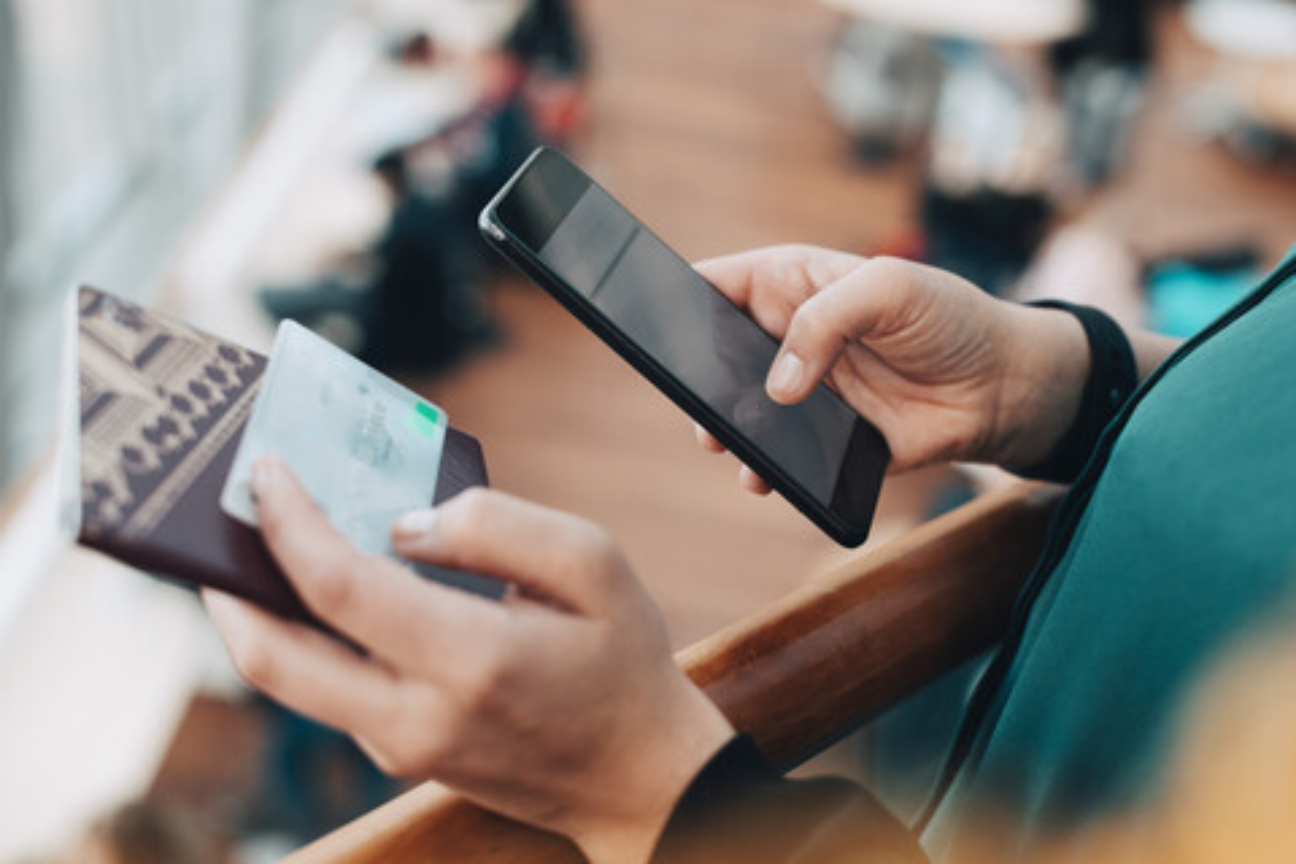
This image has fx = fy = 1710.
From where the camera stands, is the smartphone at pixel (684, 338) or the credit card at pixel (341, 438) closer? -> The credit card
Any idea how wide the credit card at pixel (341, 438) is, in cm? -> Roughly 5.3 cm
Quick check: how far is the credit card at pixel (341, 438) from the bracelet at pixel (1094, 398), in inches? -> Roughly 10.1 in
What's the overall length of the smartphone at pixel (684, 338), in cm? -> Roughly 15.9 cm
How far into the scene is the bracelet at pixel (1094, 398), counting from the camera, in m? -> Roughly 0.559 m
